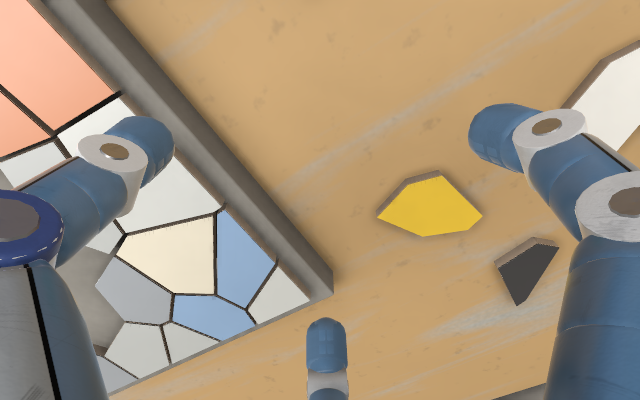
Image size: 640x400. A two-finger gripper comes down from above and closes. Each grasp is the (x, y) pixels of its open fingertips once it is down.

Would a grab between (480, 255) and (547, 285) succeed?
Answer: Yes

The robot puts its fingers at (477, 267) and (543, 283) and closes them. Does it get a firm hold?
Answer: Yes

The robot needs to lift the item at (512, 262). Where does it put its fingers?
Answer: [[480, 264], [548, 273]]

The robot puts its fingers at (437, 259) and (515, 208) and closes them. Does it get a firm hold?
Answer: No

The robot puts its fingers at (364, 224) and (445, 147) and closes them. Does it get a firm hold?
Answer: No

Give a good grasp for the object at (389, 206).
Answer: [[403, 232], [456, 168]]

